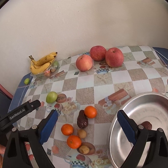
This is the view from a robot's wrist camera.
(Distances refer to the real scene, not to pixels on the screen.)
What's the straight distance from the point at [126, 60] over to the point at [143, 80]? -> around 13.6 centimeters
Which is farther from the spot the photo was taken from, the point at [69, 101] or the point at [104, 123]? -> the point at [69, 101]
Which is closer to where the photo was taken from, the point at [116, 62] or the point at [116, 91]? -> the point at [116, 91]
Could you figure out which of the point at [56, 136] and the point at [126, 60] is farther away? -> the point at [126, 60]
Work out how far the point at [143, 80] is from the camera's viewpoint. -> around 21.8 centimeters
